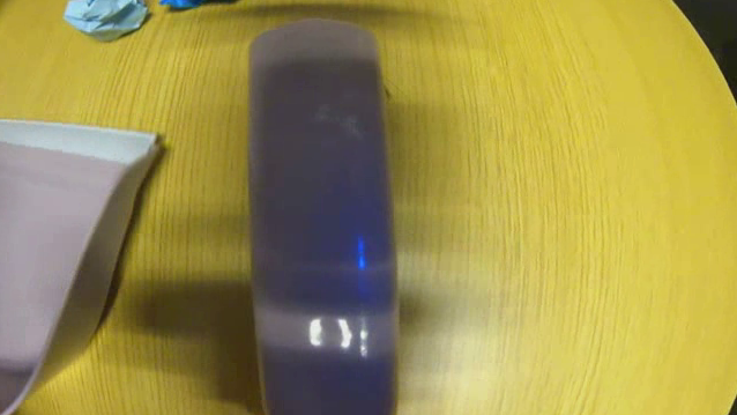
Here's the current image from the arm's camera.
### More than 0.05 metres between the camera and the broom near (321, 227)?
Yes

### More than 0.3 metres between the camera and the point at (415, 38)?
No

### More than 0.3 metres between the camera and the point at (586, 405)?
No

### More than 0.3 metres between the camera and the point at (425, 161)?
No

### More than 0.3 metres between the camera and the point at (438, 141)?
No

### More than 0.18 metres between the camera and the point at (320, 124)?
No

